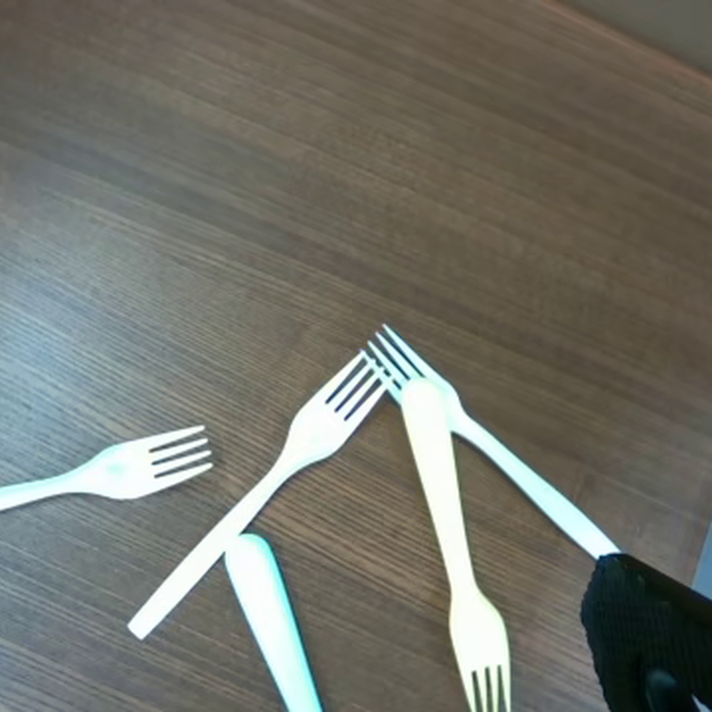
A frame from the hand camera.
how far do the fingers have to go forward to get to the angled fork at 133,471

Approx. 7 inches.

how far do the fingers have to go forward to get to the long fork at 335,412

Approx. 8 inches.

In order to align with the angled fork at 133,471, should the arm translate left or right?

Left.

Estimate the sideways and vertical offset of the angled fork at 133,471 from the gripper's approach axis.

Left by 3 inches, down by 4 inches.

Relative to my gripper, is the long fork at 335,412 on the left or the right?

Right.

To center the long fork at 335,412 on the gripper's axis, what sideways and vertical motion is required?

Right by 1 inch, down by 4 inches.

